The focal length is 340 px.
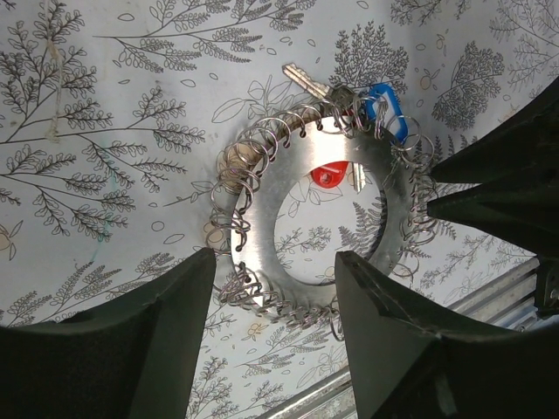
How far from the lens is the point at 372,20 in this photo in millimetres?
199

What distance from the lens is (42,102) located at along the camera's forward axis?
0.145 m

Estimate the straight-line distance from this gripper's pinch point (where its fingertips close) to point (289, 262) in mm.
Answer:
73

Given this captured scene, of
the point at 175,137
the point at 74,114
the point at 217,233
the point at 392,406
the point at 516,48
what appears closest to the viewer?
the point at 392,406

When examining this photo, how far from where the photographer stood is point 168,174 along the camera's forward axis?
6.88 inches

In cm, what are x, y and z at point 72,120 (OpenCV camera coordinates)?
(-9.4, -4.2, 15.1)

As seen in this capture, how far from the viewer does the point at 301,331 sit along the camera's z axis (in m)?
0.241

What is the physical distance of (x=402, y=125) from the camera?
0.226 meters

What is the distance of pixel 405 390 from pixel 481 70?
0.257 m

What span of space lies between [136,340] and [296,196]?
152mm

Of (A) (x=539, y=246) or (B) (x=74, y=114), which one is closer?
(B) (x=74, y=114)

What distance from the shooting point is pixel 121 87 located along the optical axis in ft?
0.512

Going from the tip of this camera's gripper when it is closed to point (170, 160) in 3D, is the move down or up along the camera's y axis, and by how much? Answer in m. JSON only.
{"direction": "up", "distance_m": 0.046}

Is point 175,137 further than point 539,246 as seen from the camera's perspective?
No

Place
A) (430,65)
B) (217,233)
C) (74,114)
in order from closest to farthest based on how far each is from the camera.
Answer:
(74,114) → (217,233) → (430,65)

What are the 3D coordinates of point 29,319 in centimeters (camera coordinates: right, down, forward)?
(-12.5, 5.2, 16.6)

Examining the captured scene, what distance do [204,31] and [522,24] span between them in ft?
0.783

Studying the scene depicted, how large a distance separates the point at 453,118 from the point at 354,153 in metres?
0.094

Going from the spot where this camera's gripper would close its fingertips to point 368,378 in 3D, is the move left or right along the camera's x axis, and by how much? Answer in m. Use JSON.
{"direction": "right", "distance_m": 0.028}

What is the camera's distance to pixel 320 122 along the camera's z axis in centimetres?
19.4

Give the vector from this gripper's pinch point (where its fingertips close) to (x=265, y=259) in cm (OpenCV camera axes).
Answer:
(-0.6, 1.0, 6.1)

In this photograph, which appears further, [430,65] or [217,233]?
[430,65]

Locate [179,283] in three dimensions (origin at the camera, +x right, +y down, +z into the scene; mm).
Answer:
(-30, 20, 99)

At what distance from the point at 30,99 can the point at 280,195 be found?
0.128 m

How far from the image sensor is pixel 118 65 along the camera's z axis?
0.502 ft

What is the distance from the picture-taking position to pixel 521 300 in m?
0.358

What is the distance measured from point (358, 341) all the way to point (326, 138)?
0.414 feet
